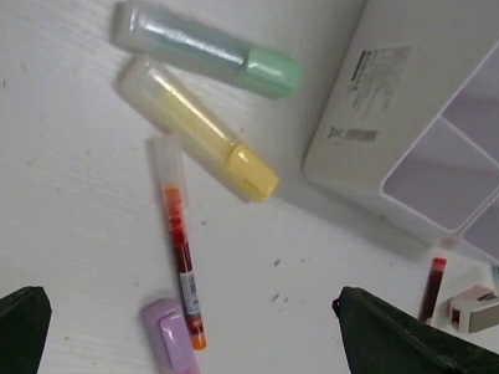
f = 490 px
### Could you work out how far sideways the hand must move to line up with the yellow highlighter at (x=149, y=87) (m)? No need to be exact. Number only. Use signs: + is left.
+0.03

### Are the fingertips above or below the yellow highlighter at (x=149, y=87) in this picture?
below

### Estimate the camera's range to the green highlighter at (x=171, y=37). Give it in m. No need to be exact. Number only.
0.25

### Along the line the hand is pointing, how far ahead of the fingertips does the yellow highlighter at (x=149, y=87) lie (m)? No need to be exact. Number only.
0.15

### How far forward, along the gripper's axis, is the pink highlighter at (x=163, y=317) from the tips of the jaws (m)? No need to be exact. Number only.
0.07

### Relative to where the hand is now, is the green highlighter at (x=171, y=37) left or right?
left

